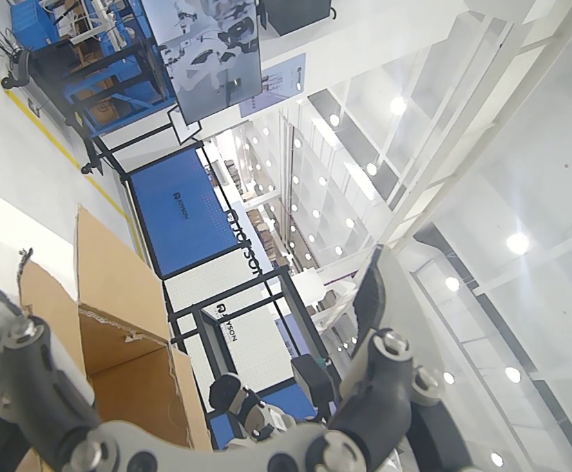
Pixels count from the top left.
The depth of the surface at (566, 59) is 19.9 ft.
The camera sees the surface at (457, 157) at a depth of 25.5 ft.
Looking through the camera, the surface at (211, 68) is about 8.9 ft away.
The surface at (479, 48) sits 21.4 ft from the camera.
